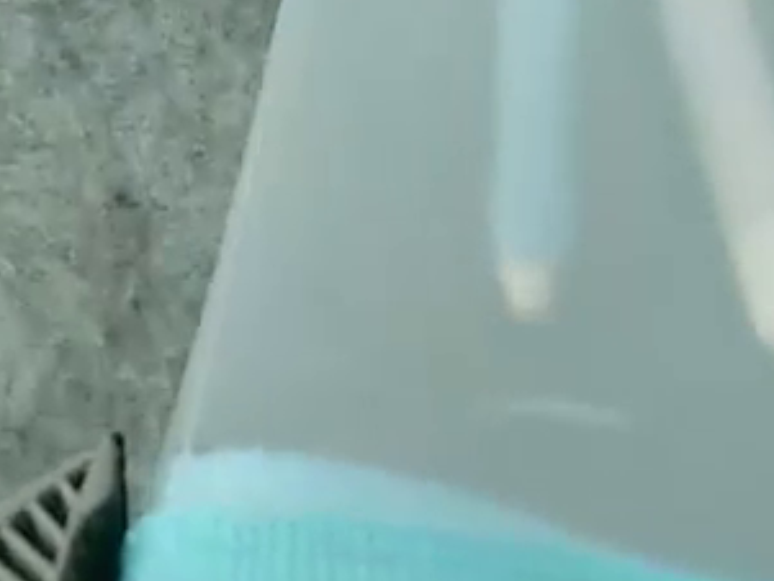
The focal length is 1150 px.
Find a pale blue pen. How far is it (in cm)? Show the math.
Pixel: (533, 158)
Endpoints: (497, 3), (574, 5)
Size in pixels = sqrt((574 - 497)^2 + (5 - 3)^2) = 77 px
Physical size ≈ 1.2 cm
Depth = focal length * physical size / size in pixels = 1150 * 1.2 / 77 = 17.9 cm
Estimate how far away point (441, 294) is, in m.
0.17
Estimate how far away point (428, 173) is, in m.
0.17
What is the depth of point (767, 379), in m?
0.16
